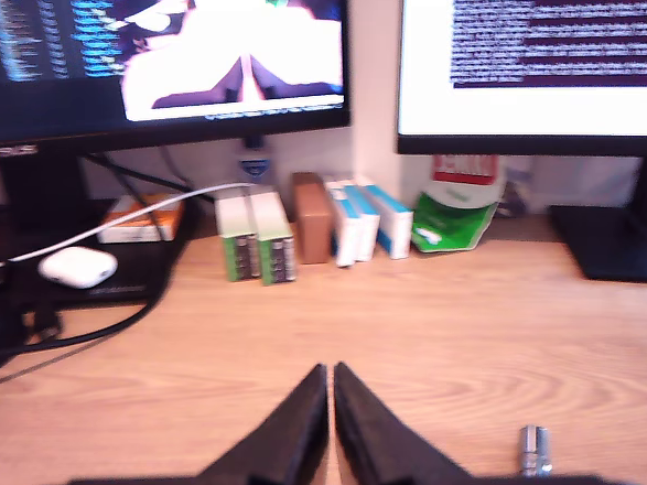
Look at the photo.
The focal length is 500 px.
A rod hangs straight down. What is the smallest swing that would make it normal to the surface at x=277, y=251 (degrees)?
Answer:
87 deg
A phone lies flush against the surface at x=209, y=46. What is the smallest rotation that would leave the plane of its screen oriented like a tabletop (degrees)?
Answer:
89 deg
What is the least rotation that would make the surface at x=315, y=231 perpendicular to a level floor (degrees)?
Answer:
0 deg
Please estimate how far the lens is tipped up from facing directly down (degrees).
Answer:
66 deg
